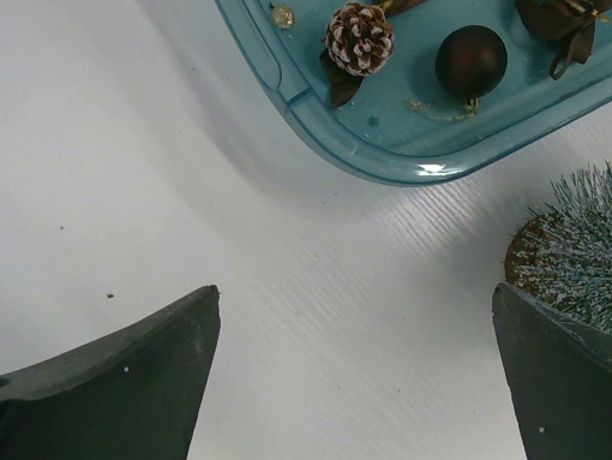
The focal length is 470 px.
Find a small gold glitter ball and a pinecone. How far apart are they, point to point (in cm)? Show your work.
Small gold glitter ball: at (286, 19), depth ≈ 31.2 cm
Pinecone: at (360, 34), depth ≈ 29.2 cm
Offset in the image plane ≈ 5.3 cm
Depth offset = 31.2 − 29.2 = 2.0 cm
Straight-line distance = √(offset in the image plane² + depth offset²) = √(5.3² + 2.0²) = 5.7 cm
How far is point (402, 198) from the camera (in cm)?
33.0
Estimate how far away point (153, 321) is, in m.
0.11
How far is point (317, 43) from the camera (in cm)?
32.3
